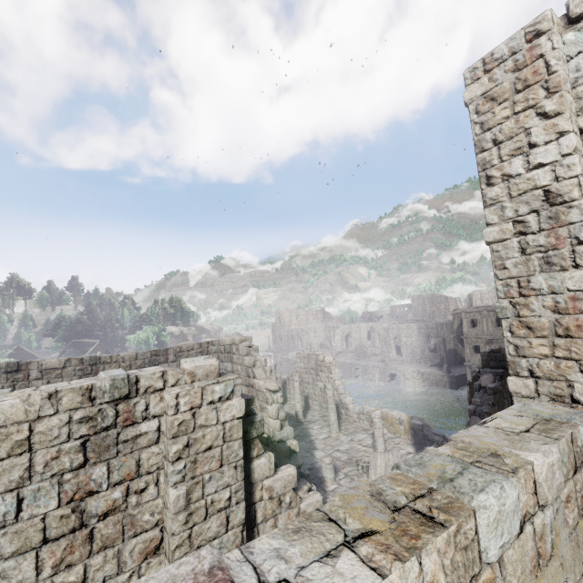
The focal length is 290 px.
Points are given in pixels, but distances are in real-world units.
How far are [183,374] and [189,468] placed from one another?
1.48 metres

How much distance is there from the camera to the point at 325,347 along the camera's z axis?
252 feet

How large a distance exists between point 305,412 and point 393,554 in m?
23.3

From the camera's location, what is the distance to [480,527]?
87.1 inches

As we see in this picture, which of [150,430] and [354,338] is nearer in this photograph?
[150,430]

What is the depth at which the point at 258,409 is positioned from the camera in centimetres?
1195

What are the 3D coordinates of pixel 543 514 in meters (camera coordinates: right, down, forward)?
(2.44, 2.16, 2.82)

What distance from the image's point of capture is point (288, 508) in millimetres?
6039

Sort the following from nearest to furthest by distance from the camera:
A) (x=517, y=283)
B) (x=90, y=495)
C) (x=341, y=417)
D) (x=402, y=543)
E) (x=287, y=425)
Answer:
(x=402, y=543) → (x=90, y=495) → (x=517, y=283) → (x=287, y=425) → (x=341, y=417)

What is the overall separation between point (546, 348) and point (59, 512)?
754cm

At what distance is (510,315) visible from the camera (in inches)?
196

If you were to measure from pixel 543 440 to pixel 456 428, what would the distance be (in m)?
28.3

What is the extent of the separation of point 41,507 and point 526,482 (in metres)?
5.79

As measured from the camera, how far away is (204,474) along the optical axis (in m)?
4.86

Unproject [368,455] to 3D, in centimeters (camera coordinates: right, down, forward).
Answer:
(420, 897, 1590)

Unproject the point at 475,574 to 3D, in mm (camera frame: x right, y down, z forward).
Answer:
(1355, 2077, 2141)

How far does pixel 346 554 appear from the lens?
1878mm

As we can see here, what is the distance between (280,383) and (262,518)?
2317 cm

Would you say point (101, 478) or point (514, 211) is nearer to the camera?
point (101, 478)

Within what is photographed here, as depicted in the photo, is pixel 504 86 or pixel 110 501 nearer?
pixel 110 501

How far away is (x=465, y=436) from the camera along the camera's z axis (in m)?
3.28

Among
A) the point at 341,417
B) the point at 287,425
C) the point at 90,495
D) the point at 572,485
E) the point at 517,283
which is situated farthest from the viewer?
the point at 341,417

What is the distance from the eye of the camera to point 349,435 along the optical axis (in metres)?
18.6
